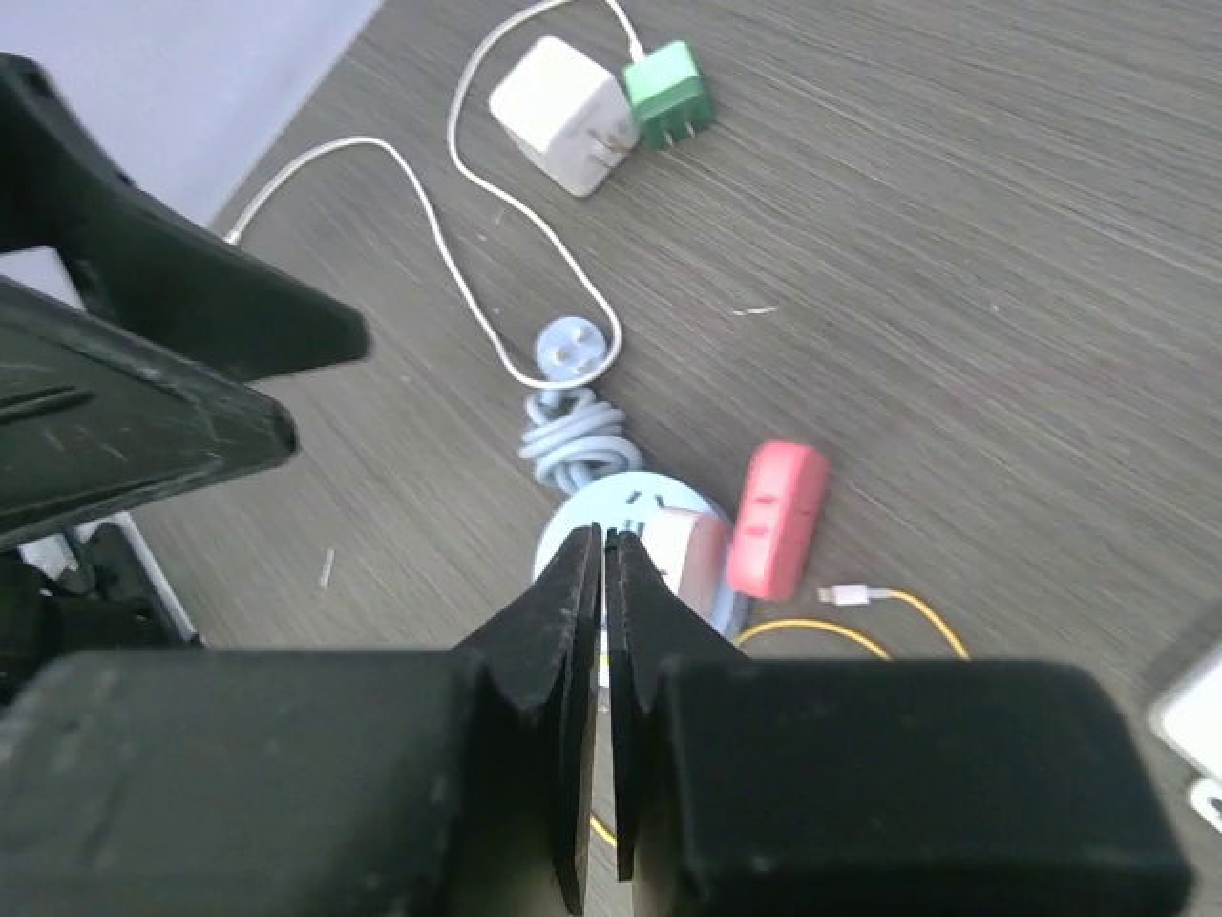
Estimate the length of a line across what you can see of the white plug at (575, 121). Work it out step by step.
Actual size: about 7.7 cm
Opposite edges: (516, 67), (619, 161)
Size in the image = sqrt((619 - 516)^2 + (161 - 67)^2) = 139 px
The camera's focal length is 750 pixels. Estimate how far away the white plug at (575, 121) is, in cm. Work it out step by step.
Distance = focal length * actual size / size in the image = 750 * 7.7 / 139 = 41.5 cm
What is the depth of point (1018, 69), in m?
0.366
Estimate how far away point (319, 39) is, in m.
0.631
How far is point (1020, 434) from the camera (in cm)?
32.2
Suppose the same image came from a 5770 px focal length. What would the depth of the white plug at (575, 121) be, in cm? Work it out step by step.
Distance = focal length * actual size / size in the image = 5770 * 7.7 / 139 = 319.6 cm
